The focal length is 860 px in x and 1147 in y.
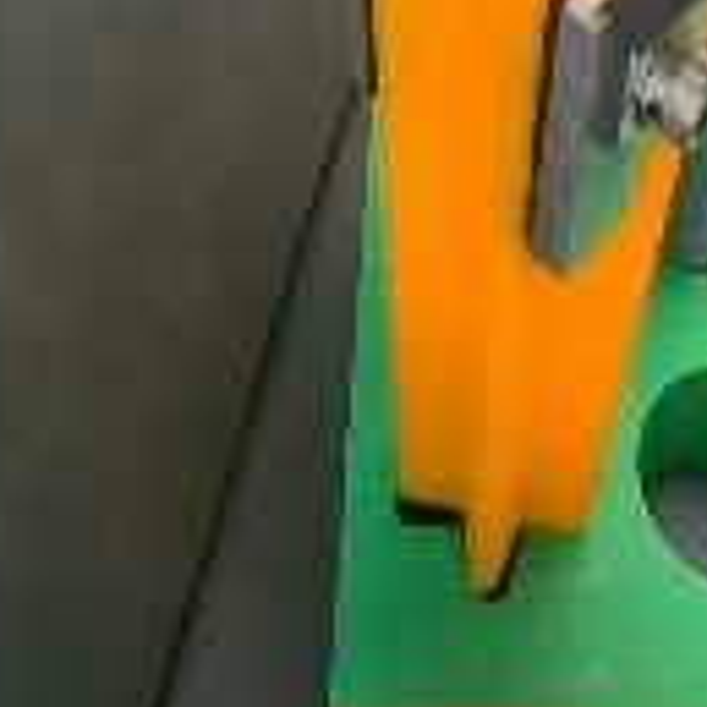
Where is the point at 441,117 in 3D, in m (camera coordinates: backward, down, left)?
(-0.146, -0.030, -0.015)

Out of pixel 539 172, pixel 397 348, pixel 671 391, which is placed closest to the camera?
pixel 539 172

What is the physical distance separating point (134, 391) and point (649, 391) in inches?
6.61

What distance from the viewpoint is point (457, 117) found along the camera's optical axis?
14.4cm

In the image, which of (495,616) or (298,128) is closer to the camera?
(495,616)

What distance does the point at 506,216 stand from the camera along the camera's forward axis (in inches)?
5.95

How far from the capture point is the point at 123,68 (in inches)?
12.30

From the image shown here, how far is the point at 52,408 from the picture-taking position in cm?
27.7

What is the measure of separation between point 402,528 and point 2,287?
5.33 inches

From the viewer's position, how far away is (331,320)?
0.341 meters

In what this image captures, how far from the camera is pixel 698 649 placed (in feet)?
0.724

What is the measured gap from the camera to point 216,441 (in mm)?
314

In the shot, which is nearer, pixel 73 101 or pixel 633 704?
pixel 633 704

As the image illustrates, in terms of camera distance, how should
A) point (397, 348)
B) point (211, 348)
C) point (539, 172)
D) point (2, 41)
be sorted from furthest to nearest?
1. point (211, 348)
2. point (2, 41)
3. point (397, 348)
4. point (539, 172)

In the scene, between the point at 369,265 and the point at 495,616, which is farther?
the point at 369,265

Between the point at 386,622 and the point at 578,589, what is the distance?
0.173 ft

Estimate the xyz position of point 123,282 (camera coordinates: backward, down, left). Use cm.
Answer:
(-30.0, -1.9, 7.8)

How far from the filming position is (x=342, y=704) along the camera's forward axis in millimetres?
230

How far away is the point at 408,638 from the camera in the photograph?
0.234 m

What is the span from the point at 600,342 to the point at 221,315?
6.94 inches

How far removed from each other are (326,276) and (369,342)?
0.262ft

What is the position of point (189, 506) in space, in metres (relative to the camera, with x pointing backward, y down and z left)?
(-0.302, 0.039, 0.056)

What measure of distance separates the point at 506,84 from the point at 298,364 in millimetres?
209
